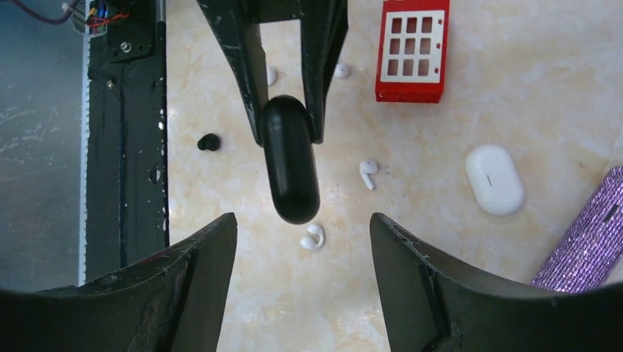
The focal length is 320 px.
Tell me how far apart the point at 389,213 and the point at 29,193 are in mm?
483

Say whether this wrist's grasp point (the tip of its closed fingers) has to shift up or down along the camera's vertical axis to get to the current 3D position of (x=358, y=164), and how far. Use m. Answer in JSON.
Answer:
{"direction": "up", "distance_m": 0.035}

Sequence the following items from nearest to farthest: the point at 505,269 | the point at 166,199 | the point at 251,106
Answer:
the point at 251,106
the point at 505,269
the point at 166,199

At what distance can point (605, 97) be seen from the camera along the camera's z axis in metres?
0.290

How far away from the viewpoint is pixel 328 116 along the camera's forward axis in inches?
13.85

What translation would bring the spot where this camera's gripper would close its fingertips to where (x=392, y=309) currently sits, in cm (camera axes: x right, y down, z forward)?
(3.2, 2.5, -3.9)

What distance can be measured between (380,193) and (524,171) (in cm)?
13.6

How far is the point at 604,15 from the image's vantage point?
0.298m

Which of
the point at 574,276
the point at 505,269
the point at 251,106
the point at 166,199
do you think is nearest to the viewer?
the point at 251,106

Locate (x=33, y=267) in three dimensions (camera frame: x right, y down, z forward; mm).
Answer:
(-372, 119, 420)

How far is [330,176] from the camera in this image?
0.344 metres

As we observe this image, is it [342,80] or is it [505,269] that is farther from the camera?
[342,80]

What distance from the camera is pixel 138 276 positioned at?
7.7 cm

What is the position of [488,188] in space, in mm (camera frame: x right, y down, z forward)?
(160, 10, 284)

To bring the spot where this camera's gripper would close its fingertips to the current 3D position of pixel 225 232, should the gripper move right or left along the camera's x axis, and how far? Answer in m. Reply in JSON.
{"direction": "left", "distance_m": 0.030}

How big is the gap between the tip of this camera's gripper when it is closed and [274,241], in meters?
0.211

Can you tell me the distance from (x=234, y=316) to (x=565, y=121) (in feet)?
1.276

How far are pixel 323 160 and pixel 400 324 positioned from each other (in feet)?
0.837

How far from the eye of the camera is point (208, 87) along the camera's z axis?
0.393 meters

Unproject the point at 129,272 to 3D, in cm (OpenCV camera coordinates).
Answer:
(-4.7, 2.4, 8.1)

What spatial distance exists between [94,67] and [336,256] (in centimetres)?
41.5

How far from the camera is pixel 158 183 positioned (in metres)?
0.393

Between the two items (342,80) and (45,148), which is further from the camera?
(45,148)

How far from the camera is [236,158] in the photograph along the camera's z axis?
1.224 ft

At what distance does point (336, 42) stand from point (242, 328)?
30.8 cm

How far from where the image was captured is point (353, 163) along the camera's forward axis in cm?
33.9
